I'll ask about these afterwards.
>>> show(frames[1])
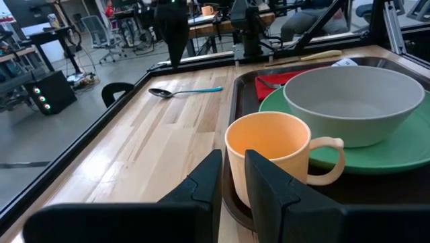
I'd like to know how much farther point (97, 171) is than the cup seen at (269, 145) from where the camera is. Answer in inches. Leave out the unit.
4.2

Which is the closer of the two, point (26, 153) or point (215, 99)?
point (215, 99)

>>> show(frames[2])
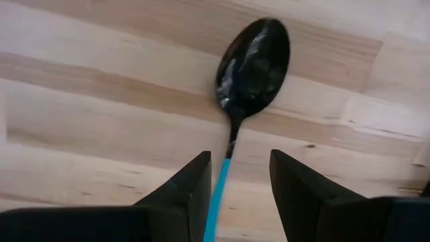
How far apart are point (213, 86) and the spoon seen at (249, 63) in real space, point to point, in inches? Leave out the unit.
1.4

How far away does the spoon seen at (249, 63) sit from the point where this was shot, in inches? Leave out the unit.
4.7

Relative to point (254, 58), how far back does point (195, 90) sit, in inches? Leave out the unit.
1.1

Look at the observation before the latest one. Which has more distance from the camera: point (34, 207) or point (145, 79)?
point (145, 79)

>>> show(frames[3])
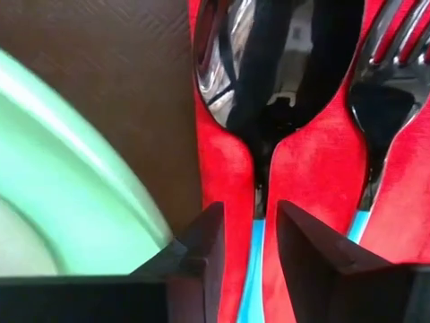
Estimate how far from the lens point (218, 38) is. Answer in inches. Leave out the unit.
3.2

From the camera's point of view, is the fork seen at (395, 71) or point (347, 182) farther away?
point (347, 182)

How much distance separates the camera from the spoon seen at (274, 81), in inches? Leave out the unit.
3.4

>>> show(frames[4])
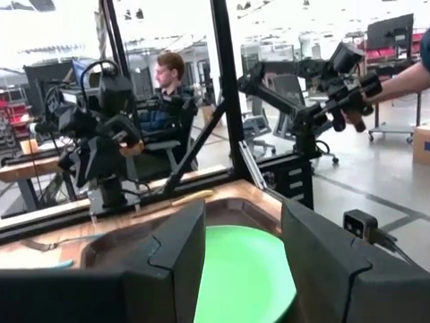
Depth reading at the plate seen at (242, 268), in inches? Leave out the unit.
17.7

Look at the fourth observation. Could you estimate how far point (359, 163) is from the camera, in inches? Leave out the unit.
120.3

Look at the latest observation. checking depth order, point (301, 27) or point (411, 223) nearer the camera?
point (411, 223)

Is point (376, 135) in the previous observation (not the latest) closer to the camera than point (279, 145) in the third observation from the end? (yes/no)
yes

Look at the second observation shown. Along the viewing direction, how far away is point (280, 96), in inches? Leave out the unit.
6.1

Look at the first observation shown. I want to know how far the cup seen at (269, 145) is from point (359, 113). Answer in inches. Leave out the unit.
7.6

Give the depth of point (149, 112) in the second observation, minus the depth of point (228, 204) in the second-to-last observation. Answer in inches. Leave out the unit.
1.4

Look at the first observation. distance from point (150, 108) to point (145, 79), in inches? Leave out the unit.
8.7

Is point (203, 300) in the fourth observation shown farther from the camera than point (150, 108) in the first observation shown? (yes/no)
no

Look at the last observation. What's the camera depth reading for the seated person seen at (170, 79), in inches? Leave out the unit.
71.4

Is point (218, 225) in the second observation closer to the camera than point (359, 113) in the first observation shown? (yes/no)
yes

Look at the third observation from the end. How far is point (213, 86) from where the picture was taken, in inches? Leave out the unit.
5.8

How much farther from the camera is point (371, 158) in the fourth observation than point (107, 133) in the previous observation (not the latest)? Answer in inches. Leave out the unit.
119.6

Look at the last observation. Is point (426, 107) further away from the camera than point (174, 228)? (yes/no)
yes

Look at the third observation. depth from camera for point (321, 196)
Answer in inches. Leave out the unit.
4.3

